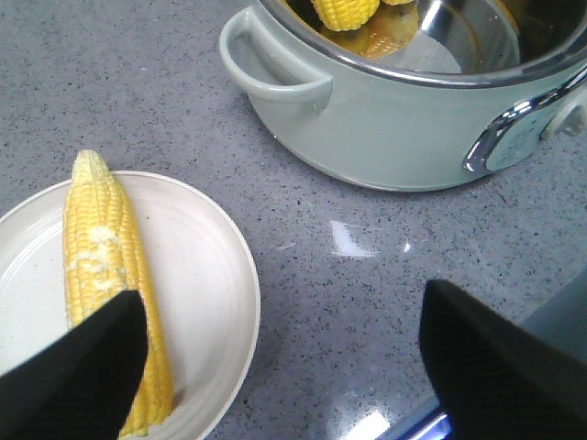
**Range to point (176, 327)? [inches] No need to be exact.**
About 12 inches.

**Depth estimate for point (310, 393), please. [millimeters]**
Estimated at 292 millimeters.

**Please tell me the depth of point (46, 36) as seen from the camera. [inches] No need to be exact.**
Looks like 17 inches.

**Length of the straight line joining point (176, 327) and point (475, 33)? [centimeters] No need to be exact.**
I get 33 centimeters.

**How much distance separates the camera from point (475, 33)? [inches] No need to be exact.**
Its depth is about 15 inches.

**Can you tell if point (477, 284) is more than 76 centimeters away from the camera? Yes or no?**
no

